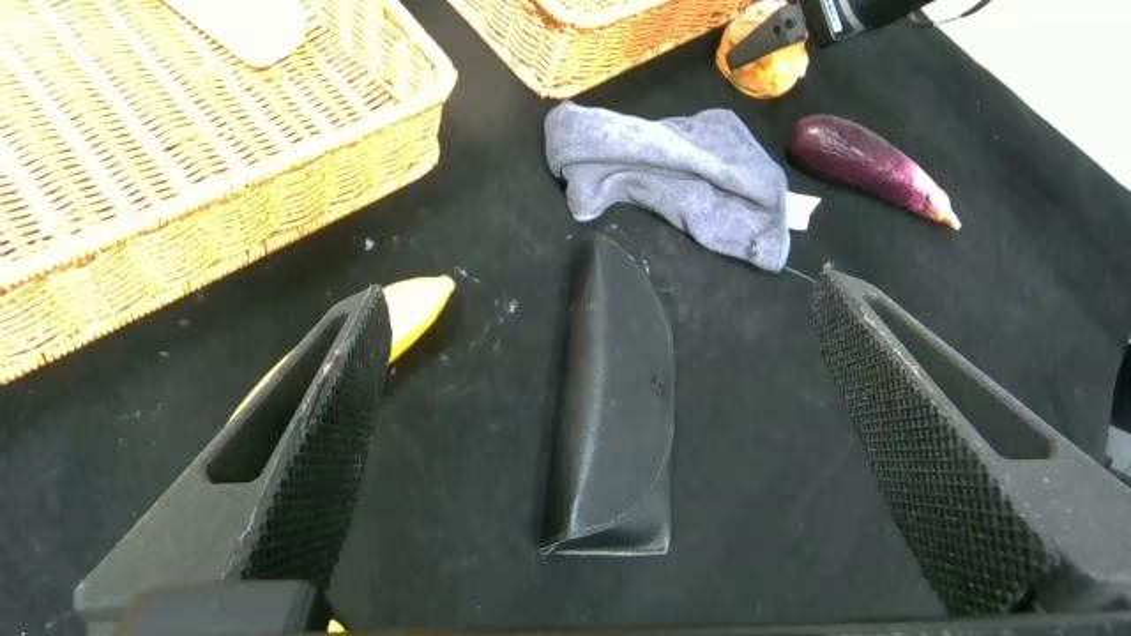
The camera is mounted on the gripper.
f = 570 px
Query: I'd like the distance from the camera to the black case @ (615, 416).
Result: It's 29.2 centimetres away.
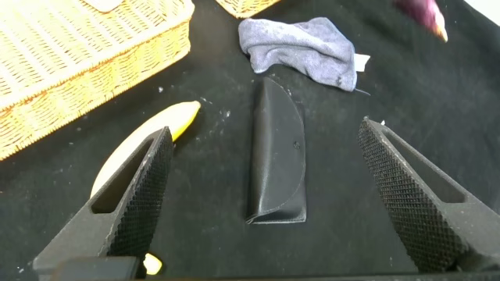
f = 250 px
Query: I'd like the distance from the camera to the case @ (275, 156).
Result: It's 27.9 centimetres away.
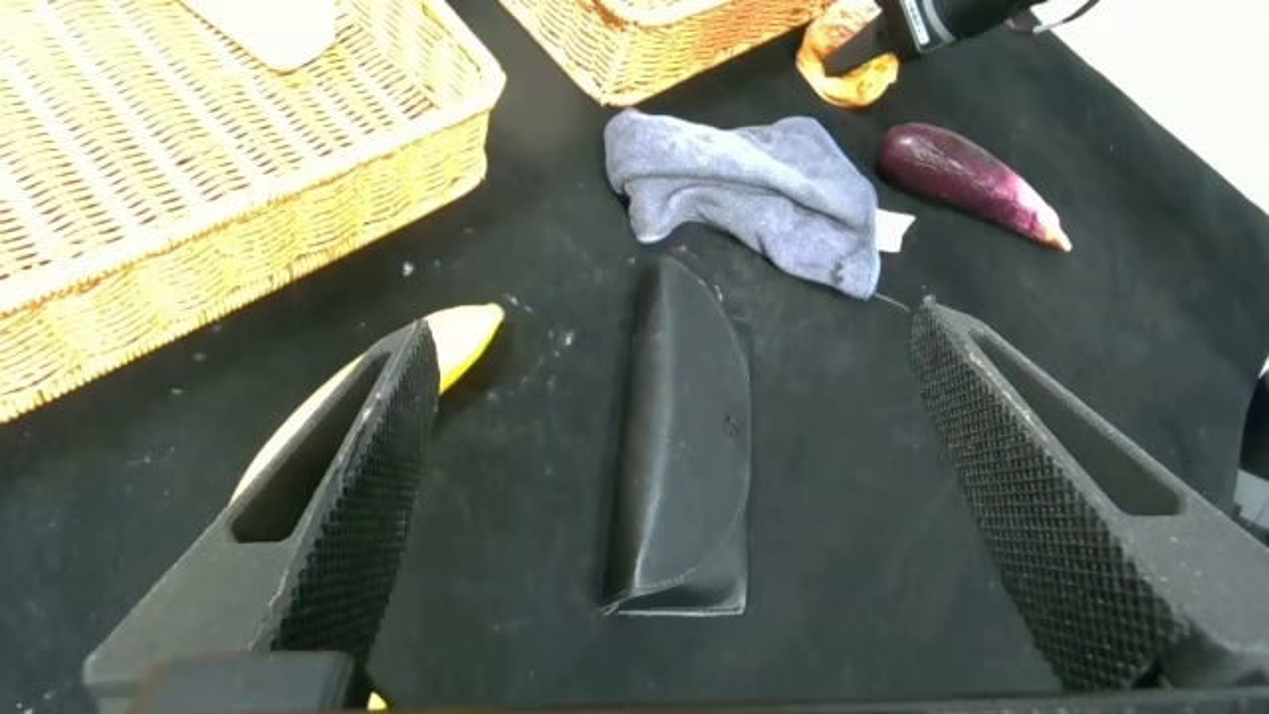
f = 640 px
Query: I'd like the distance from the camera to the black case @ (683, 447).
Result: It's 29.5 centimetres away.
